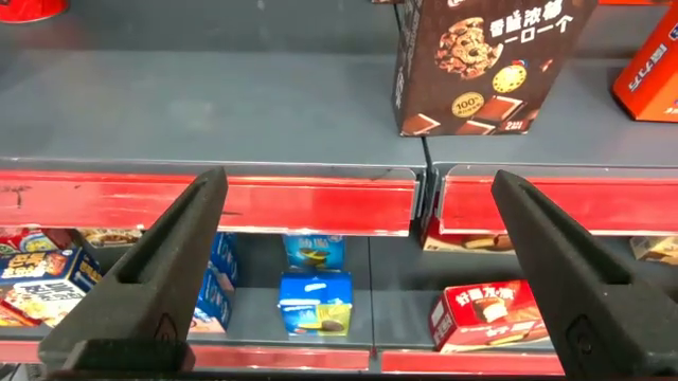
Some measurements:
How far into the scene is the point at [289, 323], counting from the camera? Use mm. around 495 millimetres
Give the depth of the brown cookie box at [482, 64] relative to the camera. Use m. around 0.194 metres
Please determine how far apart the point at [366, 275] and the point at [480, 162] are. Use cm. around 42.2 centimetres
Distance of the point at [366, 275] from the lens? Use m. around 0.607 metres
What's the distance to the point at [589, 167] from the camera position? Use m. around 0.219 metres
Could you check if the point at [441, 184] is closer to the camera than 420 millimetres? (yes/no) yes
